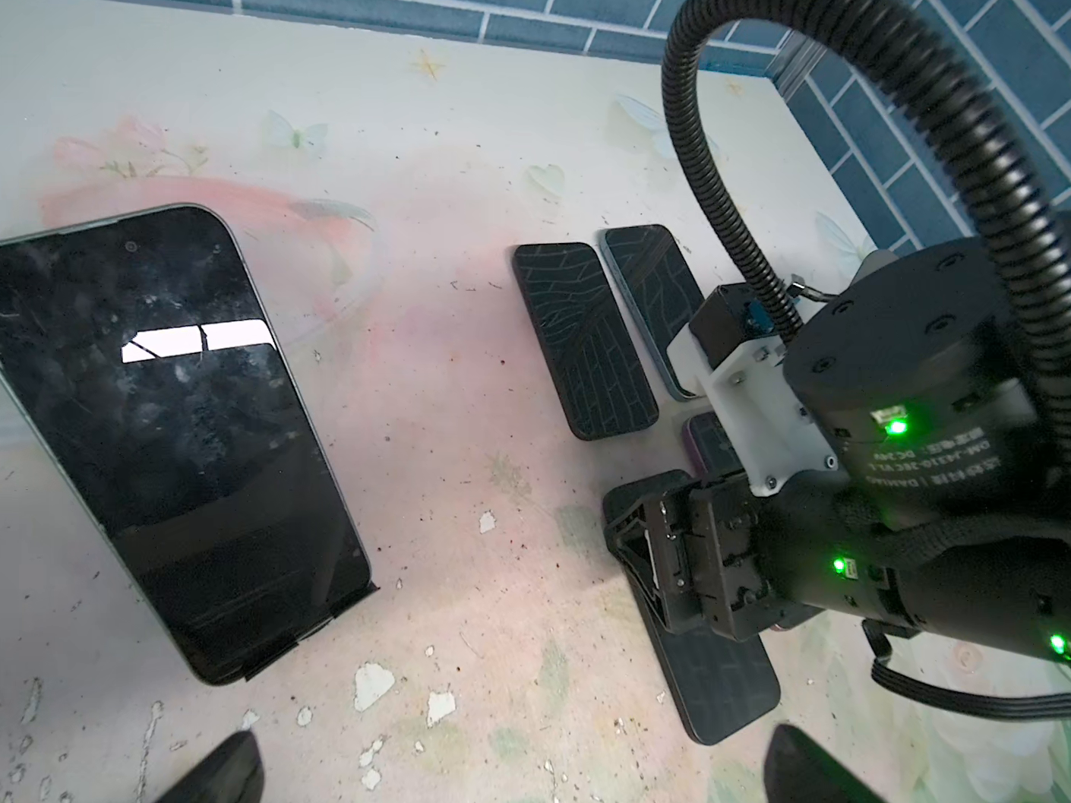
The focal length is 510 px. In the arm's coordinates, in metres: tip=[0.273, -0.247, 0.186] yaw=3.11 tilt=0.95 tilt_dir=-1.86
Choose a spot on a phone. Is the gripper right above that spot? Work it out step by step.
Phone: pixel (116, 322)
Spot straight below the gripper: (379, 730)
Gap right in the picture: about -0.103 m
Gap up in the picture: about 0.105 m
Picture right, in the arm's axes = (cos(yaw), sin(yaw)) = (cos(3.11), sin(3.11)) = (-1.000, 0.032)
Picture up, in the arm's axes = (-sin(yaw), cos(yaw)) = (-0.032, -1.000)
Move = gap right * picture right + gap up * picture up = -0.103 * (-1.000, 0.032) + 0.105 * (-0.032, -1.000) = (0.100, -0.108) m
Target = tip + move = (0.273, -0.247) + (0.100, -0.108) = (0.373, -0.355) m
Length of the move = sqrt(0.100^2 + (-0.108)^2) = 0.147 m
Lined up (within 0.02 m)? 0.147 >= 0.02, so no
